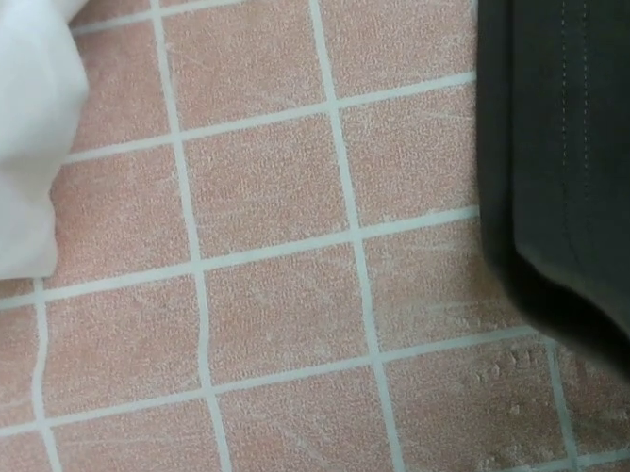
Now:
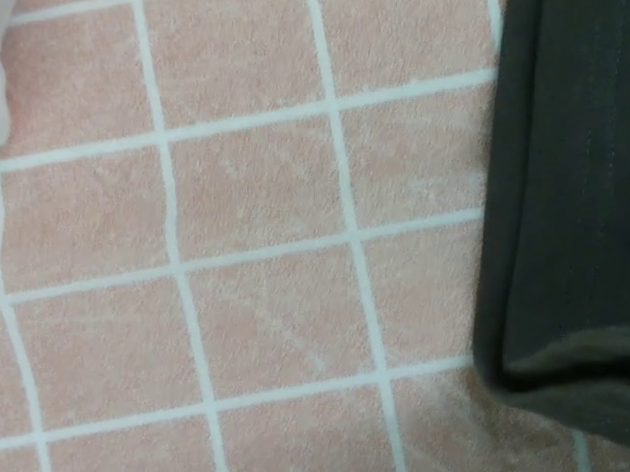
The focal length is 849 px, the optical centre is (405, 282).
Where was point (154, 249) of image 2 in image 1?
[187, 372]
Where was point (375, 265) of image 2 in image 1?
[397, 385]
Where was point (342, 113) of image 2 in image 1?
[365, 242]
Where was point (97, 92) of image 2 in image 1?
[138, 226]
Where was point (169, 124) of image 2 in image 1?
[204, 254]
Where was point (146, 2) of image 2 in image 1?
[186, 142]
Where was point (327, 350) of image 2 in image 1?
[351, 469]
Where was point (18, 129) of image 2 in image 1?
[64, 260]
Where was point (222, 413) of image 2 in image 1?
out of view
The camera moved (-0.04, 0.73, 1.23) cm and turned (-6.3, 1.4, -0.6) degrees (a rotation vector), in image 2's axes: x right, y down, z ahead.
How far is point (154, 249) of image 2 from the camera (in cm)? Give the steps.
Match in image 1: (187, 372)
Lens distortion: small
With the camera's turn undone = (187, 372) rotated by (6.3, -1.4, 0.6) degrees = (166, 276)
Disparity in y = 276 − 249 = 27 px
Pixels from centre = 276 − 282 = -6 px
Depth = (focal length × move down − pixels from centre × move ahead) / disparity = (849 × 0.73 − (-6) × 1.23) / 27 = (619.77 − (-7.38)) / 27 = 627.15 / 27 = 23.2 cm
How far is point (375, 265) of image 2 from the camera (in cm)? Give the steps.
Match in image 1: (397, 385)
Lens distortion: small
With the camera's turn undone = (397, 385) rotated by (6.3, -1.4, 0.6) degrees = (376, 291)
Disparity in y = 291 − 265 = 26 px
Pixels from centre = 291 − 282 = 9 px
Depth = (focal length × move down − pixels from centre × move ahead) / disparity = (849 × 0.73 − 9 × 1.23) / 26 = (619.77 − 11.07) / 26 = 608.7 / 26 = 23.4 cm
